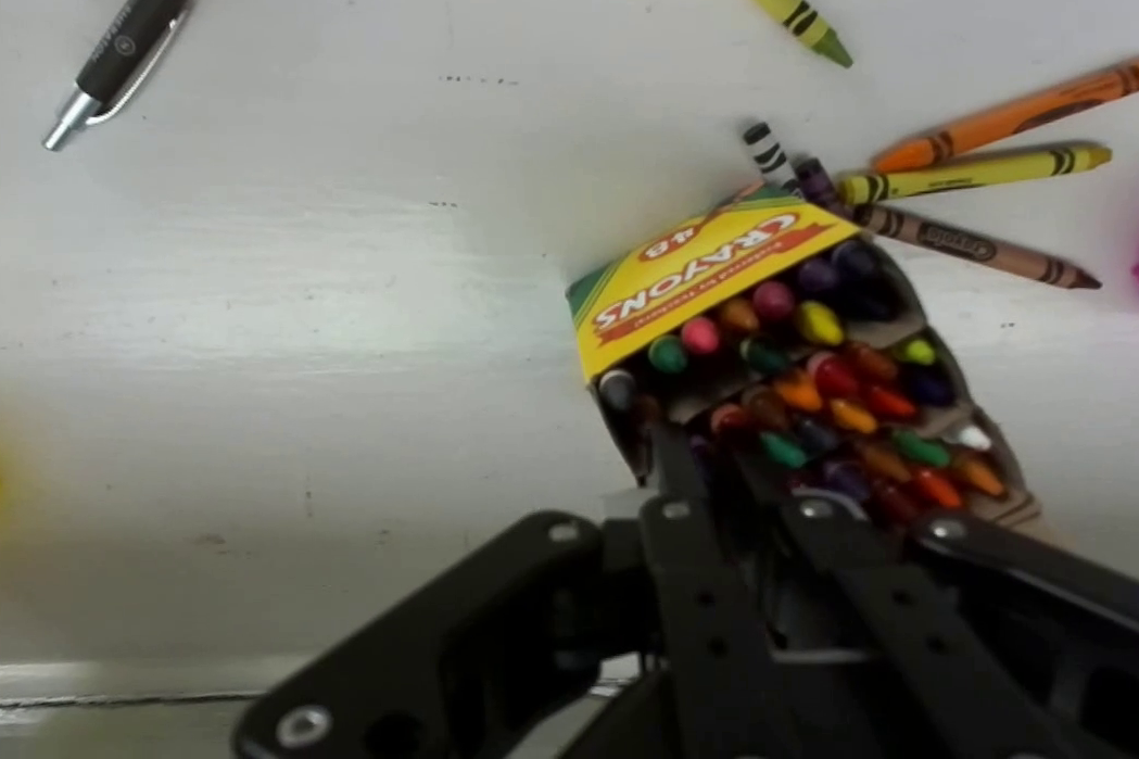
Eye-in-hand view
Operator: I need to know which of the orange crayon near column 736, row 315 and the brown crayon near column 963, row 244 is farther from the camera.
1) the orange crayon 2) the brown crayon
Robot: 2) the brown crayon
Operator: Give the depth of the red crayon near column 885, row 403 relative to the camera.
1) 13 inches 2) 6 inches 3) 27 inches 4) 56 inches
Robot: 2) 6 inches
